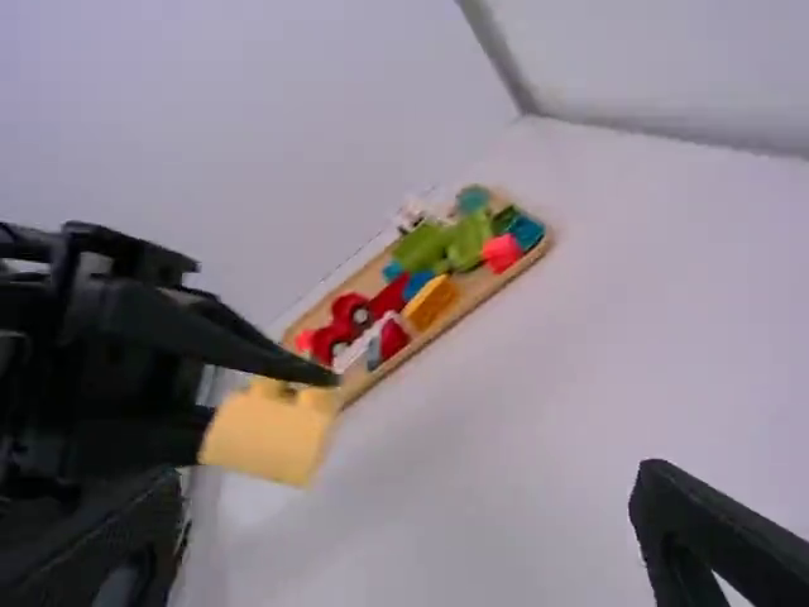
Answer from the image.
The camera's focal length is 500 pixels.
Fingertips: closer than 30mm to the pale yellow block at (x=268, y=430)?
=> no
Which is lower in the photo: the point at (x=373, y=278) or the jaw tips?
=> the jaw tips
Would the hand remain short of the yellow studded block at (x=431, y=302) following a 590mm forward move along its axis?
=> no
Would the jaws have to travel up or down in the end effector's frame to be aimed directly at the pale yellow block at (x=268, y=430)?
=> down
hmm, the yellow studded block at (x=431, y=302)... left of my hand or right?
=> right
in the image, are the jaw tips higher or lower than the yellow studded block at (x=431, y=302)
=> lower
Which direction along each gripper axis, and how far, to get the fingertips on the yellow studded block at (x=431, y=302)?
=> right 24mm / down 151mm / forward 407mm
